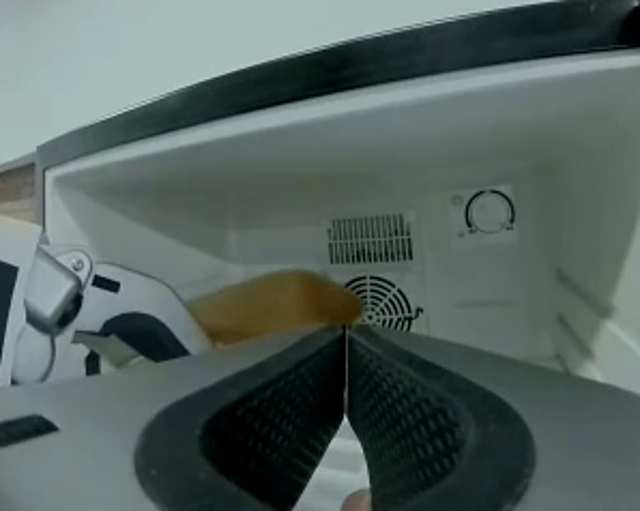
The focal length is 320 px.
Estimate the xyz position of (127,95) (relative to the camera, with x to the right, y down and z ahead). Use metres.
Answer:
(-0.510, -0.379, 0.713)

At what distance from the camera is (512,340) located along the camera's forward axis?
0.935ft

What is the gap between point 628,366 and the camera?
0.128 meters

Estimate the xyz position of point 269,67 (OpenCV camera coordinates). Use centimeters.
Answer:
(-2.3, -7.6, 11.8)

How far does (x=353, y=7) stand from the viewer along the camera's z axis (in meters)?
0.472

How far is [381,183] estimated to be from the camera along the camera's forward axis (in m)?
0.318

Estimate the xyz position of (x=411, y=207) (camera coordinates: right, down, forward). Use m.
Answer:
(0.090, -0.045, 0.309)

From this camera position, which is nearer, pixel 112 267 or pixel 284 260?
pixel 112 267

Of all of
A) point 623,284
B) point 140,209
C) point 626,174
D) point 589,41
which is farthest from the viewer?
point 140,209

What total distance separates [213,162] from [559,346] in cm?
31.6

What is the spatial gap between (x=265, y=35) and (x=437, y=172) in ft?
1.623

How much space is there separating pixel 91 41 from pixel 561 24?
1205 mm

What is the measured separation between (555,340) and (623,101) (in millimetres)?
250

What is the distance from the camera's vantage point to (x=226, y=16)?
0.572m

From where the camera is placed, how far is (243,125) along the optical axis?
12.9 cm

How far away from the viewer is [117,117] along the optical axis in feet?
0.547

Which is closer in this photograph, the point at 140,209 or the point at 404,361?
the point at 404,361

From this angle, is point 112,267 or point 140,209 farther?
point 140,209

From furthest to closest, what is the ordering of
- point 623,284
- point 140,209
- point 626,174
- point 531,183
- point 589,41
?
point 140,209 → point 531,183 → point 623,284 → point 626,174 → point 589,41

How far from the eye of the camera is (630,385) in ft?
0.412

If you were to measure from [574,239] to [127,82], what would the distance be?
3.154 ft

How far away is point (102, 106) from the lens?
761 millimetres

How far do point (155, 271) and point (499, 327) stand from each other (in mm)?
333
